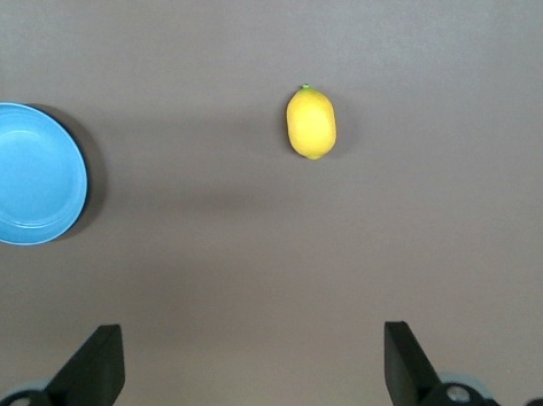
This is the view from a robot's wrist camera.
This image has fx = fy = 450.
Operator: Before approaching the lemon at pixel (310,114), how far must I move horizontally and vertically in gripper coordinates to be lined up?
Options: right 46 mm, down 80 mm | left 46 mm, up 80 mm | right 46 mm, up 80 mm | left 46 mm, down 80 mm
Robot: right 46 mm, up 80 mm
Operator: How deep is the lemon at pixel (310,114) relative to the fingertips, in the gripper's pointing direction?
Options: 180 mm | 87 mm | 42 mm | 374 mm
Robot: 374 mm
